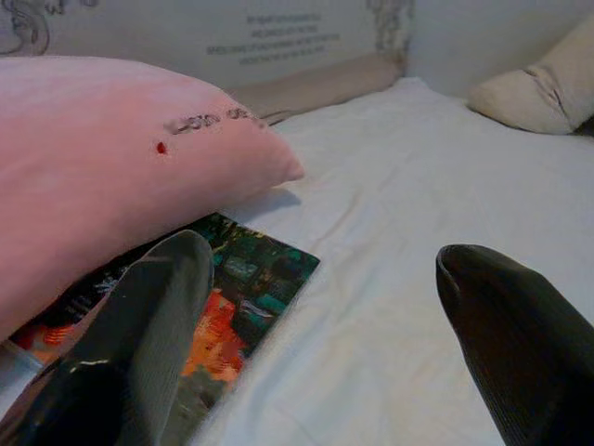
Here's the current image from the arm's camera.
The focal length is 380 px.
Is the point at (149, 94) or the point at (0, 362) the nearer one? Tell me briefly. Looks like the point at (0, 362).
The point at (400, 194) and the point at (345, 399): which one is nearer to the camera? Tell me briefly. The point at (345, 399) is nearer.
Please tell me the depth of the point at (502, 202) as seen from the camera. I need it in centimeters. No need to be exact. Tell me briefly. I'd estimate 55 centimeters.
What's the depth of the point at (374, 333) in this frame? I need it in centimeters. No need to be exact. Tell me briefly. Approximately 31 centimeters.
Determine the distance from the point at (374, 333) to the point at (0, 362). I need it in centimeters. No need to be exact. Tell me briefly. Somewhere around 27 centimeters.
